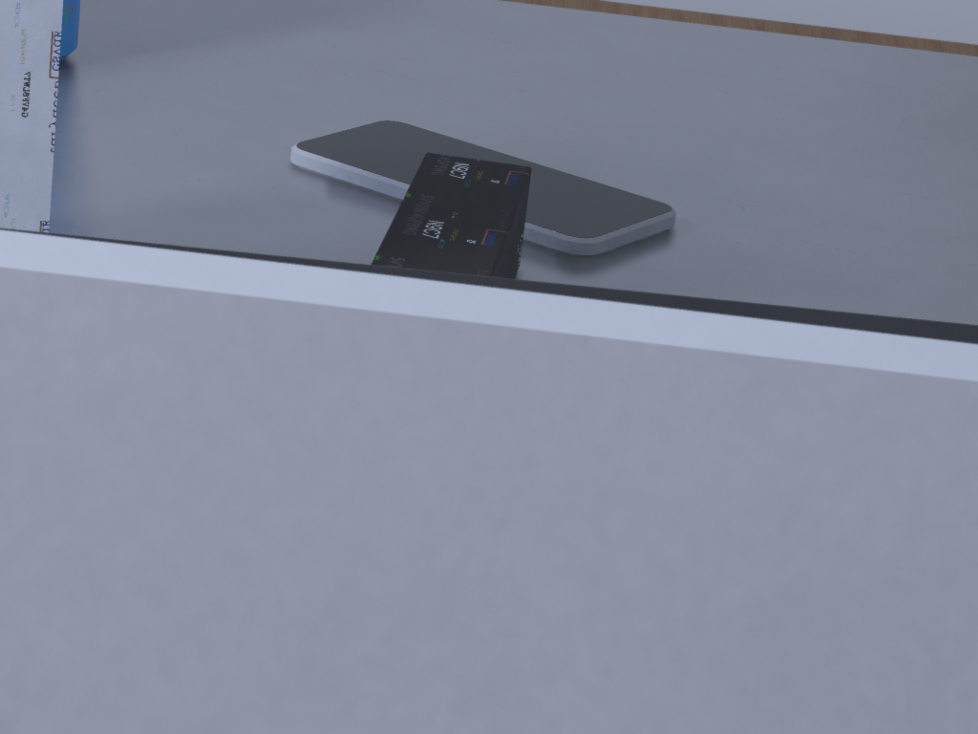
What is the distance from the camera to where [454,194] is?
1.098 metres

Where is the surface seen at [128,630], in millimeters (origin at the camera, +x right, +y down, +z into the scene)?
(-66, 48, 539)

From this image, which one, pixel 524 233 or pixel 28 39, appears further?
pixel 524 233

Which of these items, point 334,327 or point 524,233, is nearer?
point 334,327

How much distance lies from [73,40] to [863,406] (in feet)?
2.928

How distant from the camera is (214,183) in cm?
121.6

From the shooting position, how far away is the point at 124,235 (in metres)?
1.140

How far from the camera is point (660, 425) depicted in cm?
52.1

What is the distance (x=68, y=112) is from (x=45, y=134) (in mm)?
375

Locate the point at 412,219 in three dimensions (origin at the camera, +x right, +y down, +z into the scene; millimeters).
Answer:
(-28, -53, 1064)

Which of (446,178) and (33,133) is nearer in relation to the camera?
(33,133)

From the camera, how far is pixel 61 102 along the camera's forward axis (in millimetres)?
1302

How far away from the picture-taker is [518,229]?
111.7cm

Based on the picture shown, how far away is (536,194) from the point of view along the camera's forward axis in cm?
122.4

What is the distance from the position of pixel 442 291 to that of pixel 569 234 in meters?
0.650

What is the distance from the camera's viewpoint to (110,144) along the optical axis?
1.250 metres

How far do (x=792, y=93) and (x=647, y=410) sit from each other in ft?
3.149
